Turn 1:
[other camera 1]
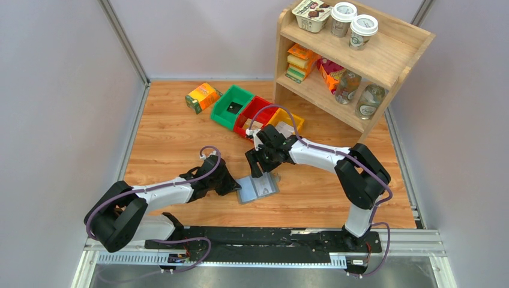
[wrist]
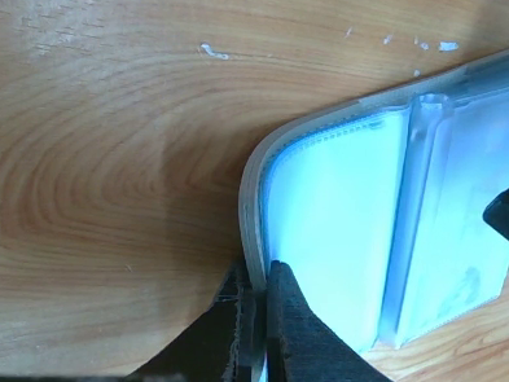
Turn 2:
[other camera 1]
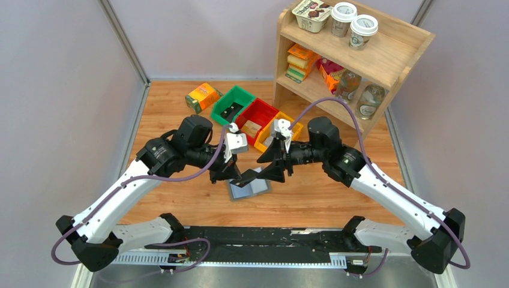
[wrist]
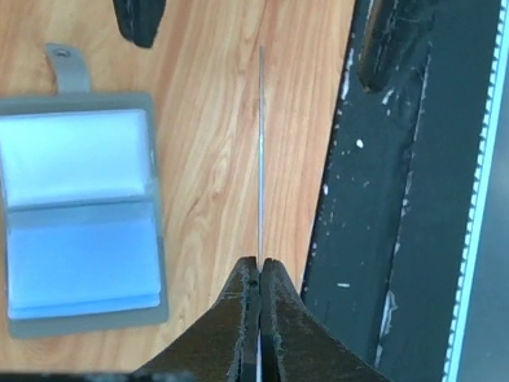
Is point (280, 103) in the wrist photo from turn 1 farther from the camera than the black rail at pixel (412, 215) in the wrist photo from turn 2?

No

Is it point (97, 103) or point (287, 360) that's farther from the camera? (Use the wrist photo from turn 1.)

point (97, 103)

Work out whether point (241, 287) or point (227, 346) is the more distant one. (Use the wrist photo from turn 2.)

point (241, 287)

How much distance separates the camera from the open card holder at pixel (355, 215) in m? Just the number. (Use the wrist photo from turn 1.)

0.159

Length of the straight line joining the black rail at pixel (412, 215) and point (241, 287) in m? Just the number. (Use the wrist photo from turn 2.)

0.322

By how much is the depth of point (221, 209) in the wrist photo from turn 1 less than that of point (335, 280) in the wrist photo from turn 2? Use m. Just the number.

0.270

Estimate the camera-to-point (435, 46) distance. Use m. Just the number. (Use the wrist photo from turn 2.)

0.434

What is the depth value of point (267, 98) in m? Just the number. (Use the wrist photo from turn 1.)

0.131

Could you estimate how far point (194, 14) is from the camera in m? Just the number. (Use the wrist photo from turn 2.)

0.410

